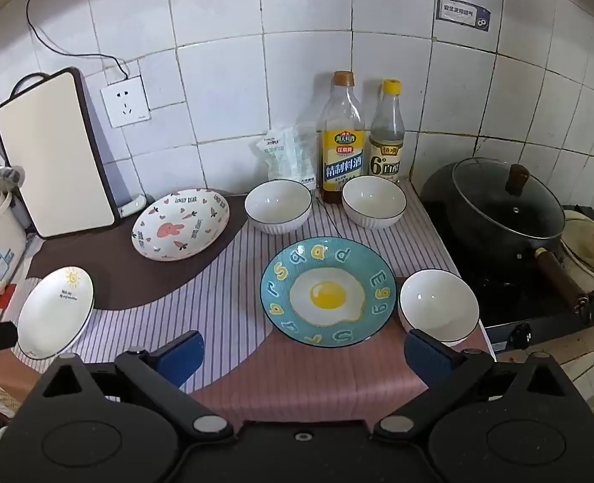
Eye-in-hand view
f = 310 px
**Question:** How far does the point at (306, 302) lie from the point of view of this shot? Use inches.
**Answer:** 18.4 inches, roughly.

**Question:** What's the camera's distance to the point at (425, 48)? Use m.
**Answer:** Depth: 0.473 metres.

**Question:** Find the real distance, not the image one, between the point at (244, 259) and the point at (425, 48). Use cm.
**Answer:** The distance is about 51.8 centimetres.

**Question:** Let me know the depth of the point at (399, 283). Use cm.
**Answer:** Maybe 49.6 centimetres.

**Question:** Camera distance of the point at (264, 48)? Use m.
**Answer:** Depth: 0.474 metres.

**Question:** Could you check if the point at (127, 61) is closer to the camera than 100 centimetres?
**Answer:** Yes.

